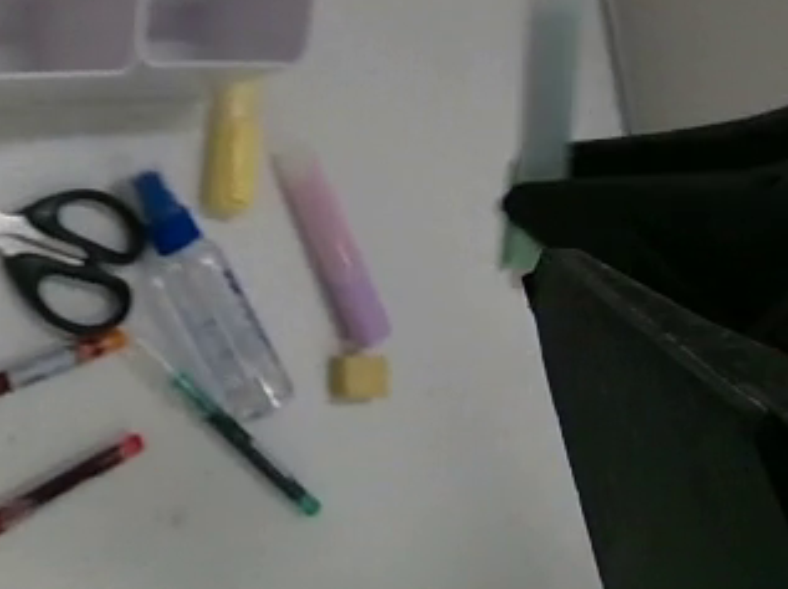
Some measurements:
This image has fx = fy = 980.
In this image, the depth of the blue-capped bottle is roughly 46 cm.
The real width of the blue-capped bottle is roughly 4 cm.
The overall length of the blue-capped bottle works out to 12 cm.
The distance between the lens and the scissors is 42 cm.
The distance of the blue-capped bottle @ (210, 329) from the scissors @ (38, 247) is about 9 cm.
